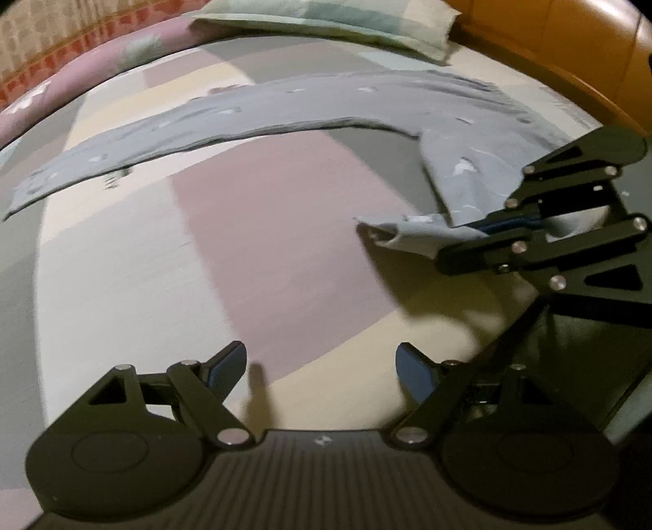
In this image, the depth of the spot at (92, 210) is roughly 247 mm.
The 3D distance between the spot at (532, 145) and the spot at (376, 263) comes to 311 mm.
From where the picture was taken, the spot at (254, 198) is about 248 mm away.
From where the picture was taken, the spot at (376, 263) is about 210 mm away.
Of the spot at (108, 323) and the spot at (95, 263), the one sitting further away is the spot at (95, 263).
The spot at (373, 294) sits 196 mm from the camera.
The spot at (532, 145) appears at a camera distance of 309 mm.
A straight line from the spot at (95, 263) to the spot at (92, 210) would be 83 mm long.
